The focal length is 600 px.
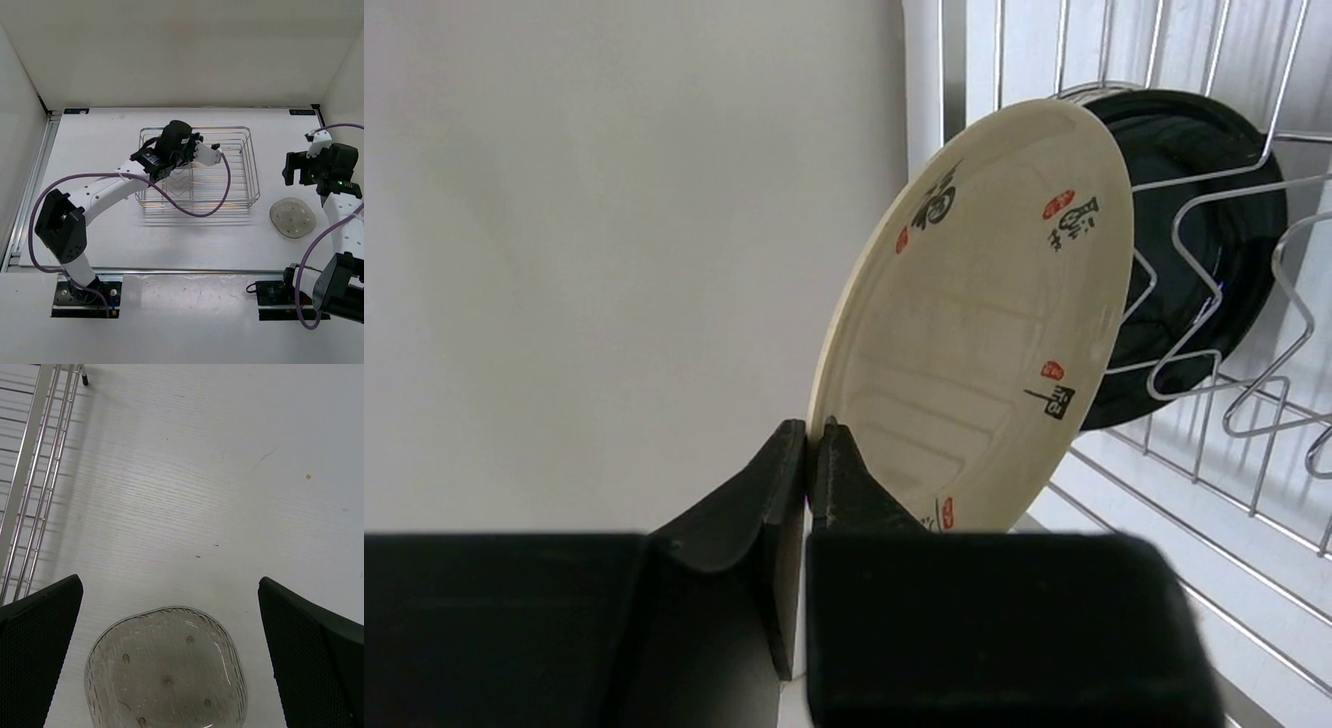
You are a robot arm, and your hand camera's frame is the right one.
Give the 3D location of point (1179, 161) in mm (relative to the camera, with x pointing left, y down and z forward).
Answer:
(-135, -82, 231)

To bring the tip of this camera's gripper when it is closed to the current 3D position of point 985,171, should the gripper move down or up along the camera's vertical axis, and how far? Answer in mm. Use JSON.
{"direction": "up", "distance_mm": 70}

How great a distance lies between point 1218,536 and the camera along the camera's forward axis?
332mm

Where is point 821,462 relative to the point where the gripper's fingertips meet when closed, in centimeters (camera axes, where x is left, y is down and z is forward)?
(-0.3, 0.1, -3.8)

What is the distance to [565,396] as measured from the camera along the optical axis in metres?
0.463

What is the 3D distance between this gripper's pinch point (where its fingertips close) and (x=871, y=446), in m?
0.033

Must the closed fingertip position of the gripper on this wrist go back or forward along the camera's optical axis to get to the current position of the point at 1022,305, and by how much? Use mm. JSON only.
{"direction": "forward", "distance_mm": 51}

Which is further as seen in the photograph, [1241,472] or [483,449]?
[483,449]

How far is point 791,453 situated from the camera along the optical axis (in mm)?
119

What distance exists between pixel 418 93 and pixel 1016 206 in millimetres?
371

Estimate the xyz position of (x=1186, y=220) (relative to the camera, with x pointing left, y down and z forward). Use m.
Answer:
(-0.141, -0.060, 0.237)

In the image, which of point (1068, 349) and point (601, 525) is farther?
point (601, 525)

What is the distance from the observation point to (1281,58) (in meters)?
0.240

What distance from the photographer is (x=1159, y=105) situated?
224mm

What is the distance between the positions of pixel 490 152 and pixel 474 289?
0.301 ft

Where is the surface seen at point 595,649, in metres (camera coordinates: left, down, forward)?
(0.014, 0.016, 0.034)

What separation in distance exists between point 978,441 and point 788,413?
1.208 feet

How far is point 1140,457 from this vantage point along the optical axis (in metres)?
0.369

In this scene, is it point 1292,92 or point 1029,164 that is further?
point 1292,92

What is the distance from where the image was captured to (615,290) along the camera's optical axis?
0.449m

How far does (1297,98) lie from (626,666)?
31.2 centimetres

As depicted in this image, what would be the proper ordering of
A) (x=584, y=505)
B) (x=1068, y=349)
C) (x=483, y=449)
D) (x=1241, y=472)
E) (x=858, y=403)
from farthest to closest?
(x=584, y=505) → (x=483, y=449) → (x=1241, y=472) → (x=1068, y=349) → (x=858, y=403)

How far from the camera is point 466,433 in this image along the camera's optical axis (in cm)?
43.9

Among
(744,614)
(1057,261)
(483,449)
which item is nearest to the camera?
(744,614)

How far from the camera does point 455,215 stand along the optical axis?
1.261 ft

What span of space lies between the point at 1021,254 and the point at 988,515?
93 mm

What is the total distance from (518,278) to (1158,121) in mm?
397
